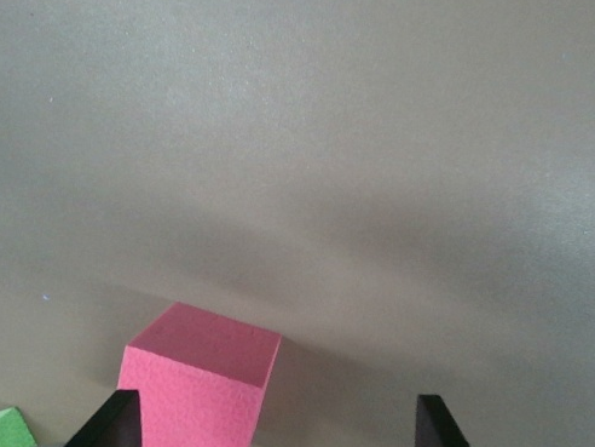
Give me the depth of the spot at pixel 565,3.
The camera is 21 centimetres from the spot at pixel 565,3.

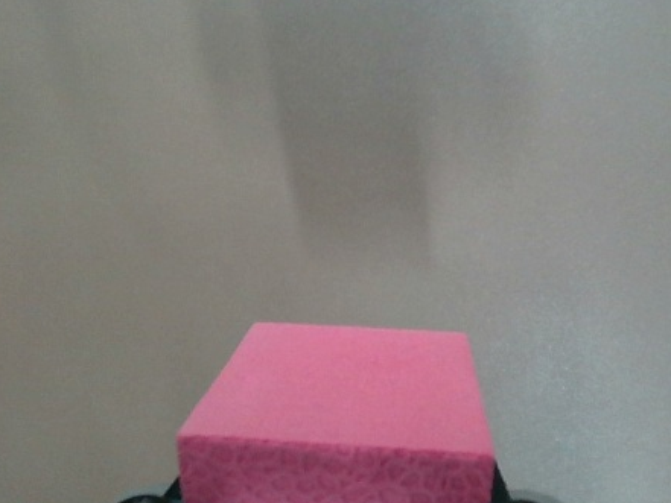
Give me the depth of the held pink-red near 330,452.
The camera is 11 centimetres from the held pink-red near 330,452.

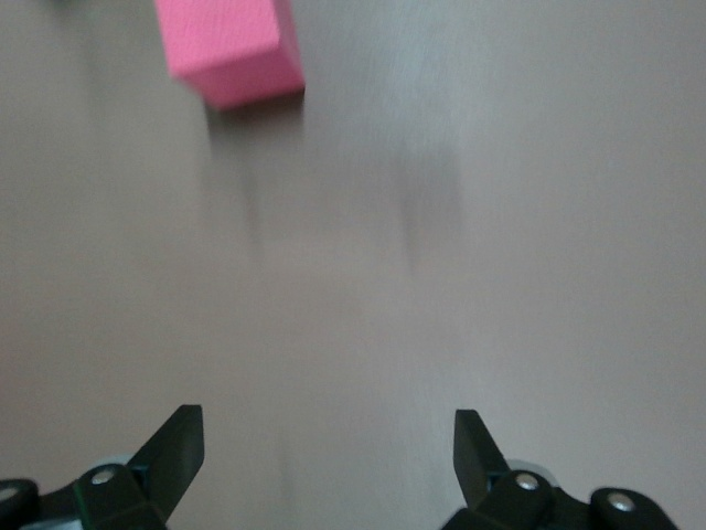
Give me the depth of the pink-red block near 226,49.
The camera is 21 centimetres from the pink-red block near 226,49.

